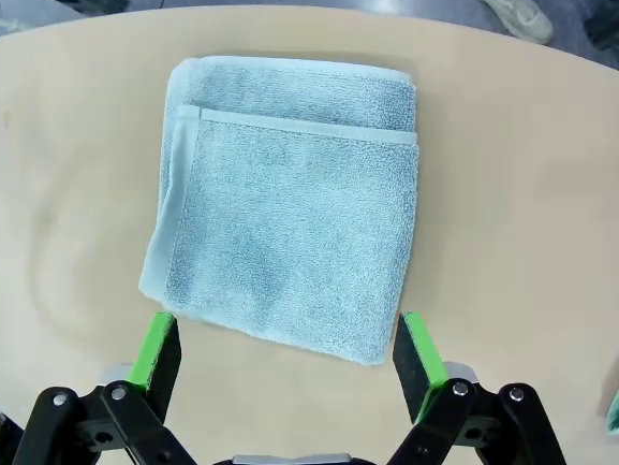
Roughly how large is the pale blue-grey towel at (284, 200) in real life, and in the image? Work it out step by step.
Actual size ≈ 19.4 cm
Opposite edges: (265, 338), (304, 61)
Size in the image = sqrt((304 - 265)^2 + (338 - 61)^2) = 280 px
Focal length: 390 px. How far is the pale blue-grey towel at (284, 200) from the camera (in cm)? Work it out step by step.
Depth = focal length * actual size / size in the image = 390 * 19.4 / 280 = 27.0 cm
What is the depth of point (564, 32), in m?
0.822
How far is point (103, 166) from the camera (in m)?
0.320
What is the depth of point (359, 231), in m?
0.247
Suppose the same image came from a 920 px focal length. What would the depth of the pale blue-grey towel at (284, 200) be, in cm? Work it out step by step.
Depth = focal length * actual size / size in the image = 920 * 19.4 / 280 = 63.7 cm
